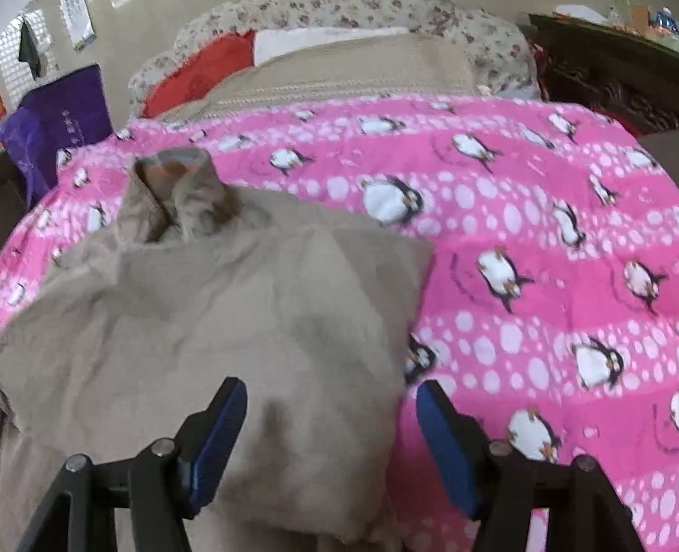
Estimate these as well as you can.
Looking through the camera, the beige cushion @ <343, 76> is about 592 mm away.
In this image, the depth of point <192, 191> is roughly 234 mm.
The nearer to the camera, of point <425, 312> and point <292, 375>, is point <292, 375>.
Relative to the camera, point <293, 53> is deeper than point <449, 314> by 417 mm.
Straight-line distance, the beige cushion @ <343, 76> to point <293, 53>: 168 mm.
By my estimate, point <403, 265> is 224 mm from the camera.
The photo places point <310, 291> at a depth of 196 mm.
